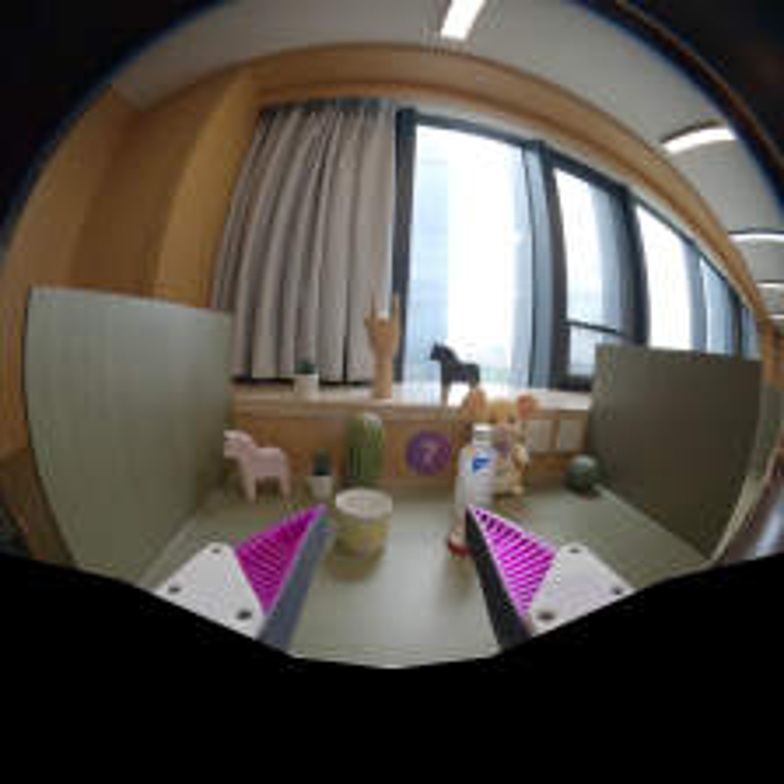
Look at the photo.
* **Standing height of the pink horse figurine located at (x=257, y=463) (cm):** 14.9
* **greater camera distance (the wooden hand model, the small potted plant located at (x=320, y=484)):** wooden hand model
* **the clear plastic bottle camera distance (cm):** 45.0
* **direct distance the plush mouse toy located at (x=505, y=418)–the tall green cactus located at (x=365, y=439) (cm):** 31.5
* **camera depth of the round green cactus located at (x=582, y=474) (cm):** 65.9
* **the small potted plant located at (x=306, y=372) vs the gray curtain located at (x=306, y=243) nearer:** small potted plant
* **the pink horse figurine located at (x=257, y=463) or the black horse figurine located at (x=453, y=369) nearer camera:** pink horse figurine
